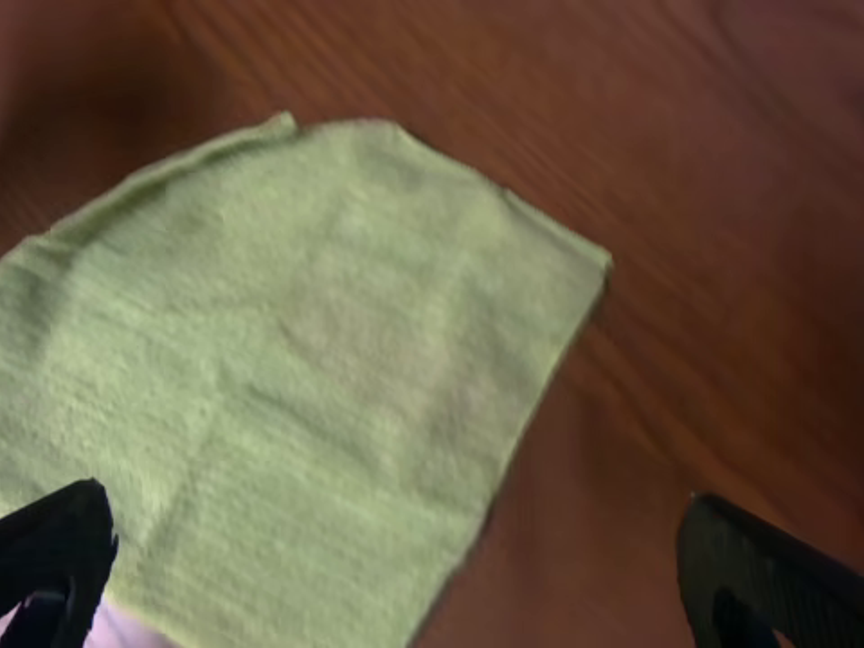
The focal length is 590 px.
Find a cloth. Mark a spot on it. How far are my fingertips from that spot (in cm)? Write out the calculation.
Where the fingertips would meet: at (389, 535), depth ≈ 9.5 cm
Cloth: at (261, 348), depth ≈ 32.3 cm
Ahead = object depth - fingertip depth = 32.3 - 9.5 = 22.8 cm
Right of the fingertips ≈ -7.1 cm
Down from the fingertips ≈ -2.0 cm
Distance = √(ahead² + right² + down²) = √(22.8² + (-7.1)² + (-2.0)²) = 24.0 cm
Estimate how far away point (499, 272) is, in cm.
32.4
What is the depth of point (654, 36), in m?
0.352
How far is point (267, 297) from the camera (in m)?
0.328
